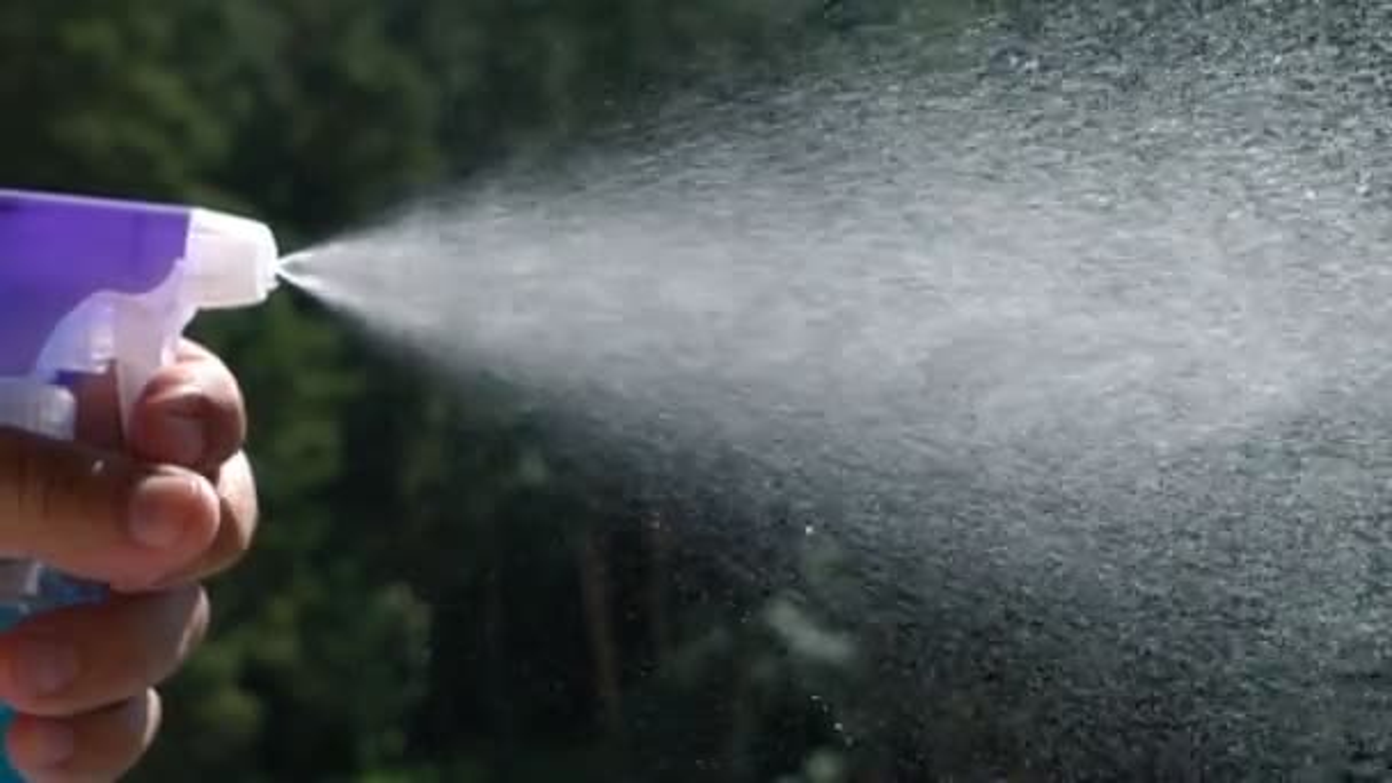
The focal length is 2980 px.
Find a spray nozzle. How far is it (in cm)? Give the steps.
Pixel: (230, 259)
Edge pixels: (200, 209), (255, 303)
Span in the image = √((255 − 200)² + (303 − 209)²) = 109 px
Real span ≈ 2.4 cm
Depth = focal length × real span / span in the image = 2980 × 2.4 / 109 = 65.6 cm
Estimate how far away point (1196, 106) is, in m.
0.770
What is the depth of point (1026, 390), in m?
0.750
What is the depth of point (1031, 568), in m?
0.744
